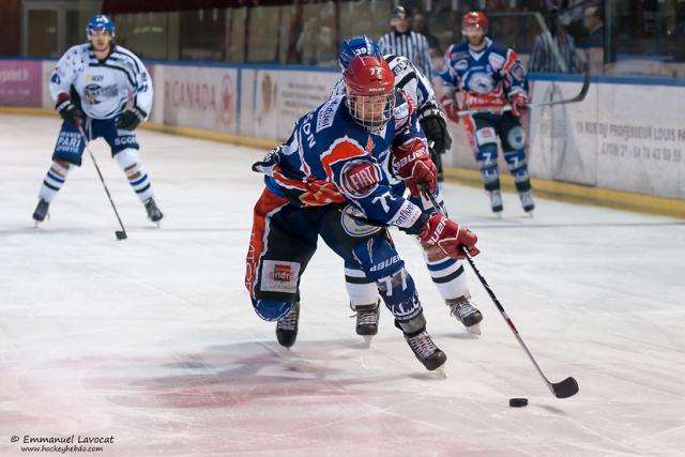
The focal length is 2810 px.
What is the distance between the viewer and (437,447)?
7.48 meters

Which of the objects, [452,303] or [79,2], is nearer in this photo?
[452,303]

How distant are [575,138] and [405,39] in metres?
2.42

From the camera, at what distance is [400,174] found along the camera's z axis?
385 inches

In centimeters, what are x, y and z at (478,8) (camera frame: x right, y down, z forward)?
(127, -206, 2627)

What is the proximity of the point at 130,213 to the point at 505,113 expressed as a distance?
8.45 ft

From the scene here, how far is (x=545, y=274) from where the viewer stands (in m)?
13.6

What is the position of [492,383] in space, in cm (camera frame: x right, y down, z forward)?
(48, 50, 904)

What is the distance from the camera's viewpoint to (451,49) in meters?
19.0

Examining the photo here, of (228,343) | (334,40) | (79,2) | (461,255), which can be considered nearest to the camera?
(461,255)

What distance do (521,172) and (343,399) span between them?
1002cm

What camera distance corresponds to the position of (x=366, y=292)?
10.2m

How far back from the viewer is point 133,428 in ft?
25.7

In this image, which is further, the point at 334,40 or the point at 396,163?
the point at 334,40

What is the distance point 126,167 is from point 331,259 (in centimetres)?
276

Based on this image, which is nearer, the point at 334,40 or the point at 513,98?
the point at 513,98

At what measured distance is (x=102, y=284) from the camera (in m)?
12.8

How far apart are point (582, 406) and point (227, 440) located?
135cm

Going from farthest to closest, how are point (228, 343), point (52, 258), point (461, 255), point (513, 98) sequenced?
1. point (513, 98)
2. point (52, 258)
3. point (228, 343)
4. point (461, 255)

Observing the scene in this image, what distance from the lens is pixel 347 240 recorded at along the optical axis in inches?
353

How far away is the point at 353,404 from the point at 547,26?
15.6 metres

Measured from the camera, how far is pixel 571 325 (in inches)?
435

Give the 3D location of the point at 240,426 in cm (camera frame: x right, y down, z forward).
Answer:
(-29, 55, 787)
